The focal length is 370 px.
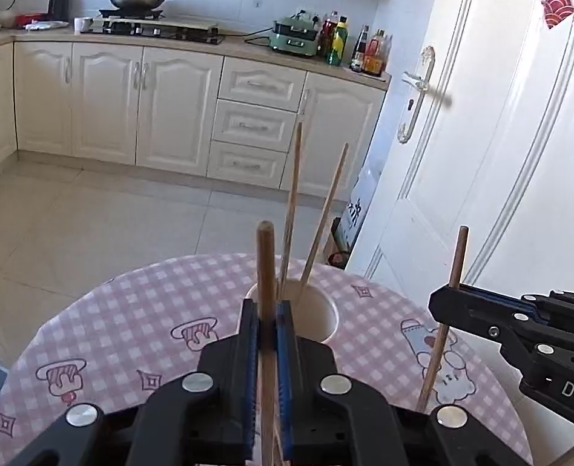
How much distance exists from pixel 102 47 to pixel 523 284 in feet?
6.225

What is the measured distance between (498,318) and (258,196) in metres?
1.914

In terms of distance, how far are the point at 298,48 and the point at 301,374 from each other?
1.876m

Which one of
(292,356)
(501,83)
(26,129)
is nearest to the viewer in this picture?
(292,356)

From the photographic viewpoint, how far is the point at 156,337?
0.365 metres

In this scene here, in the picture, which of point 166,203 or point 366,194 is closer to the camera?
point 366,194

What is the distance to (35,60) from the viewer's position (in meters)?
1.485

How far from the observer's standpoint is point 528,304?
0.159 meters

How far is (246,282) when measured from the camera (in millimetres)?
465

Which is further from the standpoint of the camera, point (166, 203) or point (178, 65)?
point (166, 203)

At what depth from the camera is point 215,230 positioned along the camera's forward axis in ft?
5.585

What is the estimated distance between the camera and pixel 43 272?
1220mm

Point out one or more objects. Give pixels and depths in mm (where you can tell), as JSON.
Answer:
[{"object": "wooden chopstick", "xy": [265, 263]}, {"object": "white door", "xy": [537, 148], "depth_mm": 484}]

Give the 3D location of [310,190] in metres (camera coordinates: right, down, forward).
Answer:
(0.130, -0.232, 2.028)

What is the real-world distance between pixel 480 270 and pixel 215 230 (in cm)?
128.7

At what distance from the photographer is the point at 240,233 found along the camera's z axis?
172.5 cm

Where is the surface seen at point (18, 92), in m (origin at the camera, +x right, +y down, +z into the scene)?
(-1.479, -0.766, 1.573)

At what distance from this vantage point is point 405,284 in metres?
0.830
